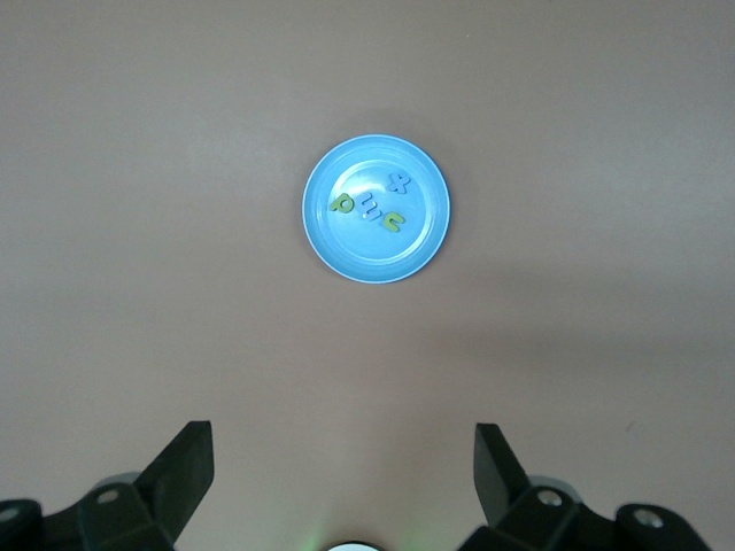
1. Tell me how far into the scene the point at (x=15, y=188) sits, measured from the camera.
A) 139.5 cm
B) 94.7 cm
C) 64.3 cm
C) 64.3 cm
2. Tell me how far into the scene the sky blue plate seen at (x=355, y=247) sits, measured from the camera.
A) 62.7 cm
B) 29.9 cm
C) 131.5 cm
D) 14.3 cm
A) 62.7 cm
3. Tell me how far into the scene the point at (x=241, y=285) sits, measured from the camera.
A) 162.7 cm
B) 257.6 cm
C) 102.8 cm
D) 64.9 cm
D) 64.9 cm
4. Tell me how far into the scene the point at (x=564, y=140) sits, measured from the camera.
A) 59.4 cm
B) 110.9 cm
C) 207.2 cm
A) 59.4 cm
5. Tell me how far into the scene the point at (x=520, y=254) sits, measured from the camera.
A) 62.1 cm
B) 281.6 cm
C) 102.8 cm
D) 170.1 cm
A) 62.1 cm
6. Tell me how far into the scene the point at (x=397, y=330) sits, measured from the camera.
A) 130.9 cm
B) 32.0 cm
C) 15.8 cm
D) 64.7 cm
D) 64.7 cm
